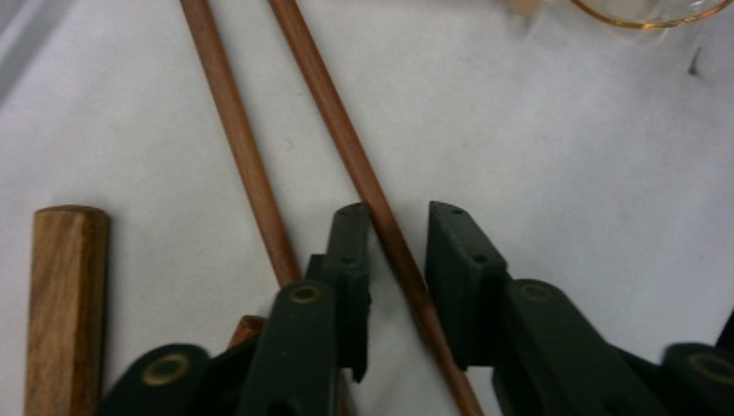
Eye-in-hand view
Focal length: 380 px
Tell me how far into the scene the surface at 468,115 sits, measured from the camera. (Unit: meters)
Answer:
0.114 meters.
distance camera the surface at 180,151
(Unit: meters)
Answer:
0.111 meters.
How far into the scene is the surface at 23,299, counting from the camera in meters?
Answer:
0.107 meters.
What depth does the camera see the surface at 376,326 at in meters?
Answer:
0.109 meters.
